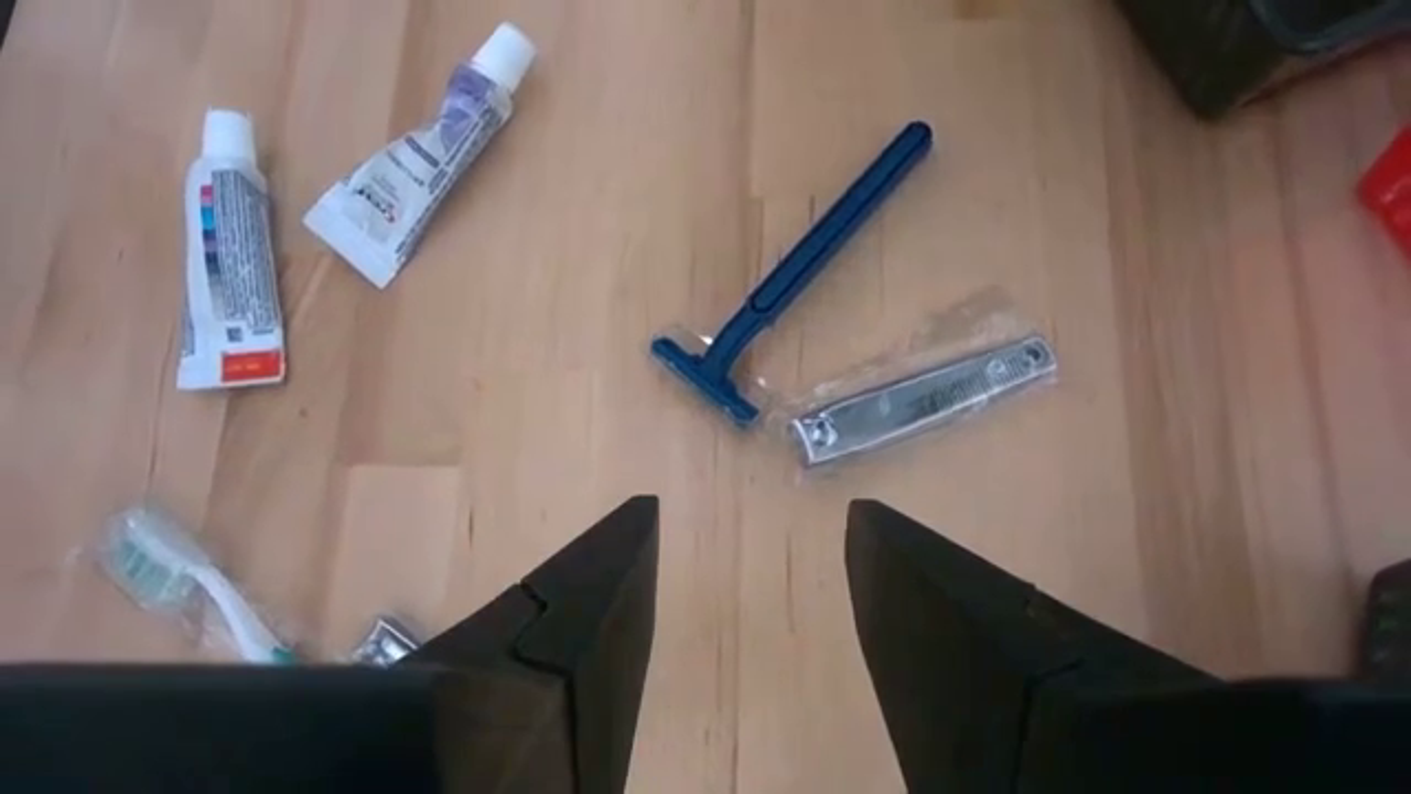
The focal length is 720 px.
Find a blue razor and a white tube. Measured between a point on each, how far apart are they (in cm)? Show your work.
Blue razor: at (702, 371), depth ≈ 21.5 cm
White tube: at (369, 217), depth ≈ 24.8 cm
Gap across the image ≈ 12.8 cm
Depth gap = 24.8 - 21.5 = 3.3 cm
Total distance = √(gap across the image² + depth gap²) = √(12.8² + 3.3²) = 13.2 cm
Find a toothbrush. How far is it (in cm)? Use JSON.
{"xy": [159, 565], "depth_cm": 22.5}
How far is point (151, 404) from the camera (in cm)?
25.5
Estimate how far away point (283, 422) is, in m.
0.245
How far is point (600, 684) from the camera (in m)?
0.069
